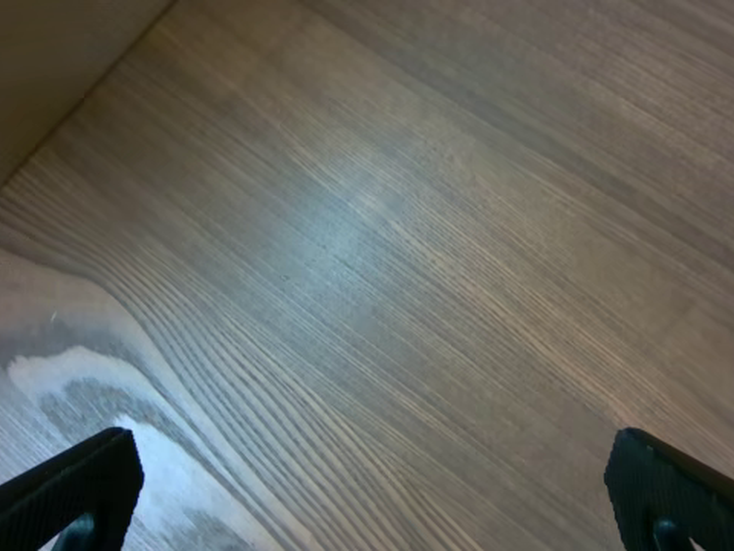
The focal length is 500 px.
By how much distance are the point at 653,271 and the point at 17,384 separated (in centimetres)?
47.8

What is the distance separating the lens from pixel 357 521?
0.337 meters

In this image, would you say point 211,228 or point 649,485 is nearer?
point 649,485

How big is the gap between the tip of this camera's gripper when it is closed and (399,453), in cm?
26.2

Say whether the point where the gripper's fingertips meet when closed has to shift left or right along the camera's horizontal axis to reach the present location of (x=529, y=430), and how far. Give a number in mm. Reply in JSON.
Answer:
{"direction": "right", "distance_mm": 109}

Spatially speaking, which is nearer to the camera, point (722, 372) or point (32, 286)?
point (722, 372)

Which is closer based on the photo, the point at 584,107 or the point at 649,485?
the point at 649,485

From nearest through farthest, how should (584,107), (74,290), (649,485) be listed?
(649,485)
(584,107)
(74,290)

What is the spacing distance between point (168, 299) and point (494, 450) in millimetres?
261

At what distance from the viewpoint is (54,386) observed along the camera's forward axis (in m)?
0.379

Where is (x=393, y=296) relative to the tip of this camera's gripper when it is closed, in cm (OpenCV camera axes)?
(1.8, -1.9, 26.4)

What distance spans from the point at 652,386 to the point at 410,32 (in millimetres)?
318

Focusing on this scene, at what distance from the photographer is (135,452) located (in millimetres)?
94

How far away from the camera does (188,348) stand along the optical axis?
37.1 cm

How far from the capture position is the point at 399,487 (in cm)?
33.7

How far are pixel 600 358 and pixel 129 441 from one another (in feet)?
1.044

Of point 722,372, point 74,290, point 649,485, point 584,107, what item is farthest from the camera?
point 74,290

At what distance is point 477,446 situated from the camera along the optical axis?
1.100 ft

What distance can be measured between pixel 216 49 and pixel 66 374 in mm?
283

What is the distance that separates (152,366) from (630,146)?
0.389m

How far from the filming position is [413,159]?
37.5 cm

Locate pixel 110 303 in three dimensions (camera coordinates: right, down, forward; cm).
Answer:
(-19.7, 2.2, 38.5)

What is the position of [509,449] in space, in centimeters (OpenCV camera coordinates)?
(9.7, 11.7, 33.2)

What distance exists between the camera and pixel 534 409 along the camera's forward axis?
13.18 inches

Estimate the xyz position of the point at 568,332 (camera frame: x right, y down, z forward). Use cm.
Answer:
(14.0, 4.0, 34.0)

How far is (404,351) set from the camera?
1.154ft

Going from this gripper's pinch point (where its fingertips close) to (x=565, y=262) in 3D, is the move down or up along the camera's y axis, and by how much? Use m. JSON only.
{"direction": "up", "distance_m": 0.043}
